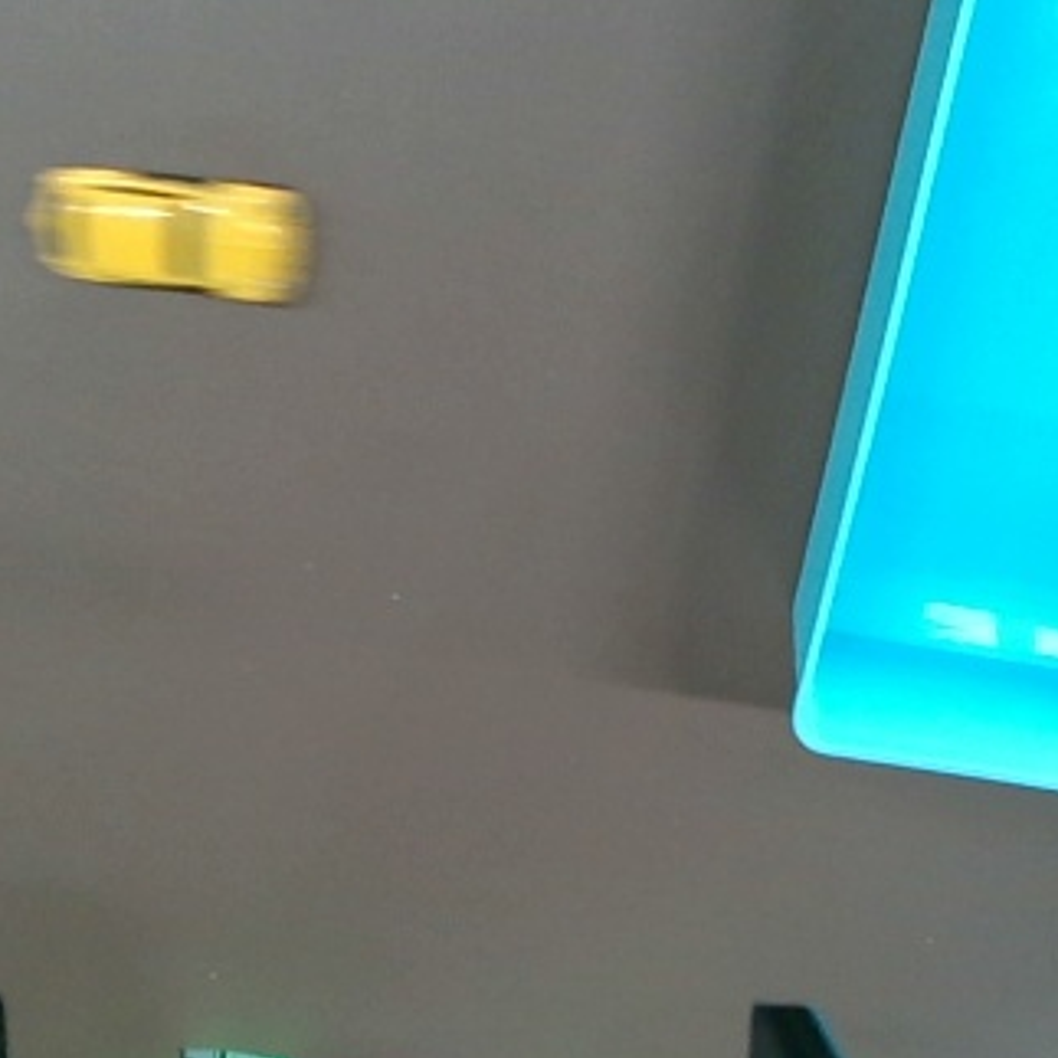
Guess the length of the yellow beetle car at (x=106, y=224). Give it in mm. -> ~126 mm
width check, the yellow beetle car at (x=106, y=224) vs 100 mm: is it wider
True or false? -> false
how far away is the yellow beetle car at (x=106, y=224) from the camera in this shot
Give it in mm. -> ~544 mm
